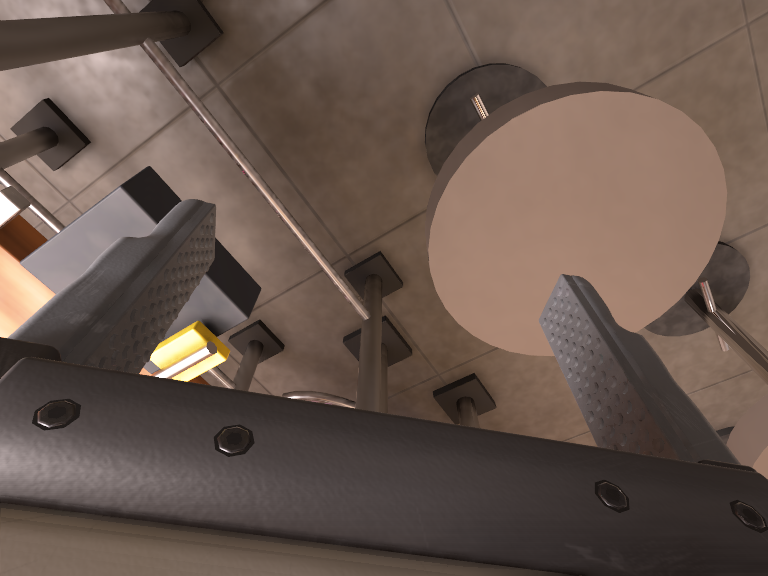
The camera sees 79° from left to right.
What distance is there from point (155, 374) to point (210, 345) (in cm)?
5.9

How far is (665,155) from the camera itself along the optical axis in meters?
0.641

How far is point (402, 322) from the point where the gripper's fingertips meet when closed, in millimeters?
1486

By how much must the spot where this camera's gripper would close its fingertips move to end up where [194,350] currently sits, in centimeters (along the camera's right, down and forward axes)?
(-15.7, 5.8, 23.0)

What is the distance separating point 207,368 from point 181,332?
0.038 meters

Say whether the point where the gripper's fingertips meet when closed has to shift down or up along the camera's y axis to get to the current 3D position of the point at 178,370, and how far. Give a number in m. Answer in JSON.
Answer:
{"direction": "down", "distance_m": 0.076}

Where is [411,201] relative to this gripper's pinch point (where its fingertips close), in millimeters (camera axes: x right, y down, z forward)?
(81, -252, 1243)

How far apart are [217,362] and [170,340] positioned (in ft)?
0.139

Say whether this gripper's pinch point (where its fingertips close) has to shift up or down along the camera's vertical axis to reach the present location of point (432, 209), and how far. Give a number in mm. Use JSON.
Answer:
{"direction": "up", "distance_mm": 113}

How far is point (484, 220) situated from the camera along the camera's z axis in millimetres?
693

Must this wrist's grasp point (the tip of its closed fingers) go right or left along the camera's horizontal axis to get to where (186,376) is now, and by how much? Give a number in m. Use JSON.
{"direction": "left", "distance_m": 0.174}

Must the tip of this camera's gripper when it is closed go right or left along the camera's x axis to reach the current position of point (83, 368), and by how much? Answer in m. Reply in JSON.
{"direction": "left", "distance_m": 0.041}

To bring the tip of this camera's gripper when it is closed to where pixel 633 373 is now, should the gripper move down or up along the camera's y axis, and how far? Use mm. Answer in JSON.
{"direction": "down", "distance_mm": 28}

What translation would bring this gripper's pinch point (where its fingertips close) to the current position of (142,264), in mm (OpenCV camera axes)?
(-56, 2, -47)

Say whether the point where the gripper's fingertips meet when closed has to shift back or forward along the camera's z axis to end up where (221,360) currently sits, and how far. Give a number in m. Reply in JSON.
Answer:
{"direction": "forward", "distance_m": 0.244}

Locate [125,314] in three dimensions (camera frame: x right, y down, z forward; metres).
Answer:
(-0.051, 0.005, 0.092)

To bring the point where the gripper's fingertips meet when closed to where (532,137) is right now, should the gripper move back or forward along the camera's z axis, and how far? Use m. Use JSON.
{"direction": "forward", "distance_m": 0.476}

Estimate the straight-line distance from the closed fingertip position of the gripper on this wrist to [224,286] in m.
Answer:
0.271

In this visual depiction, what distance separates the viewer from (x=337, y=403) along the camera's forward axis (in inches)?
61.75

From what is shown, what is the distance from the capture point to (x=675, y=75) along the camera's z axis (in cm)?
120.9
